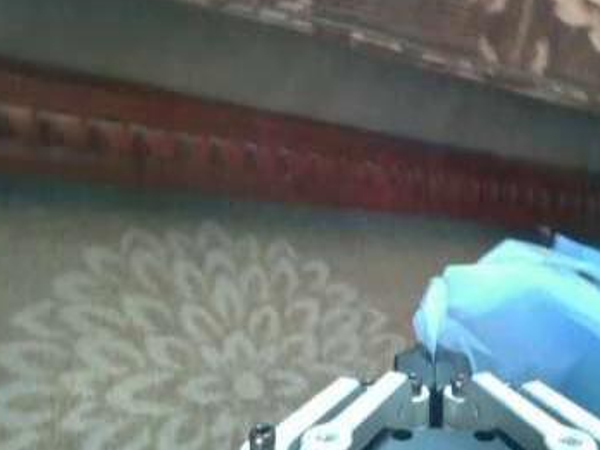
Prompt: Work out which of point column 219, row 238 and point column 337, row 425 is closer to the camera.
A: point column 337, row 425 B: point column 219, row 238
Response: A: point column 337, row 425

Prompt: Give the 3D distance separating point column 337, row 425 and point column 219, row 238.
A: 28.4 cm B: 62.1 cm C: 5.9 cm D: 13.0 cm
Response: B: 62.1 cm

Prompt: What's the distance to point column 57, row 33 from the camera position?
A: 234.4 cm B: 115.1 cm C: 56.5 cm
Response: C: 56.5 cm

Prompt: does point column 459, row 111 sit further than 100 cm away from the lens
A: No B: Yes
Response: A: No

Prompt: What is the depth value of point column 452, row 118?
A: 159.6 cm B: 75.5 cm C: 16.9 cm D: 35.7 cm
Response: B: 75.5 cm

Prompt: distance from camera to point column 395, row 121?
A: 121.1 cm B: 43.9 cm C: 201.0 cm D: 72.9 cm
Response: D: 72.9 cm

